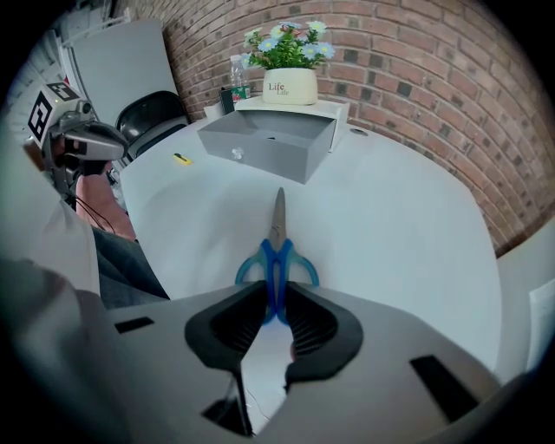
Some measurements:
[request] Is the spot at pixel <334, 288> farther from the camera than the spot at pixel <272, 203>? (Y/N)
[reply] N.
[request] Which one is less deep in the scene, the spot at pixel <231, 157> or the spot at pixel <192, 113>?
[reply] The spot at pixel <231, 157>.
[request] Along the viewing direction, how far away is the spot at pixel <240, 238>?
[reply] 13.5 cm.
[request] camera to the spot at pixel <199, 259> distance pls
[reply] 12.3 cm.
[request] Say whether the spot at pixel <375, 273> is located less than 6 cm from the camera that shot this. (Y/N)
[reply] N.
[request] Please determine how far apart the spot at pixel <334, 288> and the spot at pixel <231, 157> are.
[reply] 25.3 cm.
